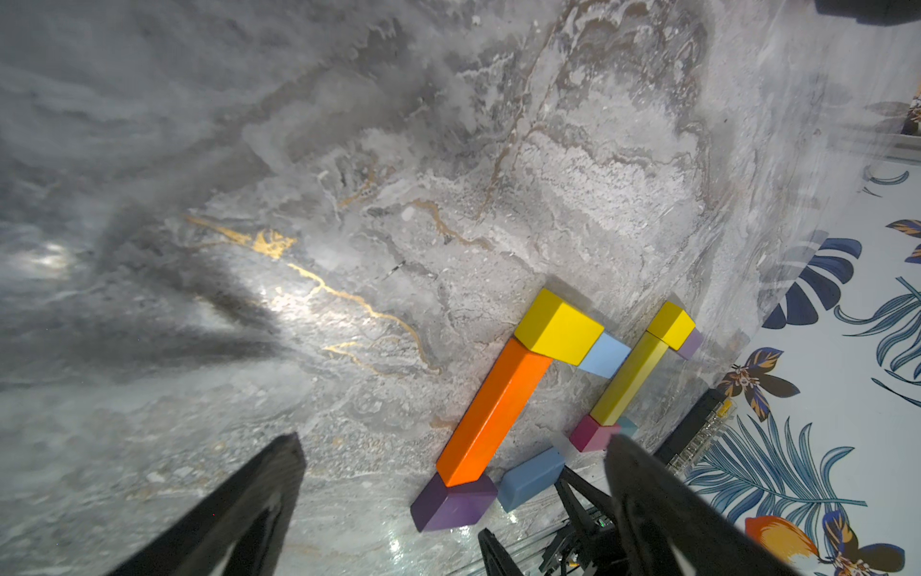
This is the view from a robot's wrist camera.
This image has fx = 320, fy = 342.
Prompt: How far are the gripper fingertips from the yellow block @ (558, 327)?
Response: 9.8 centimetres

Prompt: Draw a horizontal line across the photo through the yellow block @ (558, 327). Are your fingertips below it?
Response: yes

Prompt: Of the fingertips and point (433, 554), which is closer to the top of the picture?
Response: the fingertips

